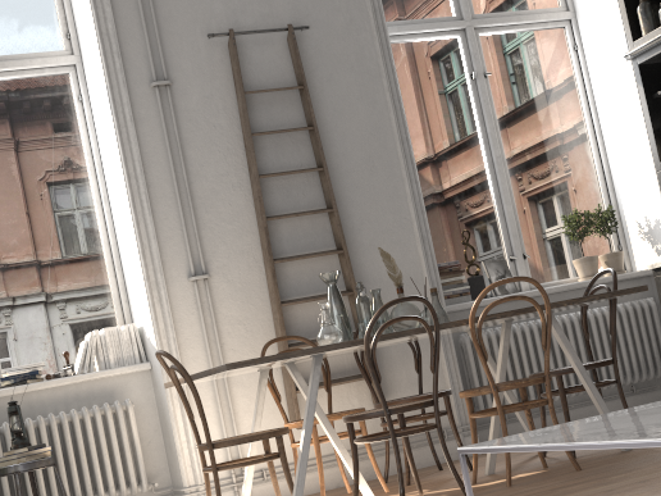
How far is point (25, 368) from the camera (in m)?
6.529
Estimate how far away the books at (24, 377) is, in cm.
652.1
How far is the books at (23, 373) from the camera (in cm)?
651.2
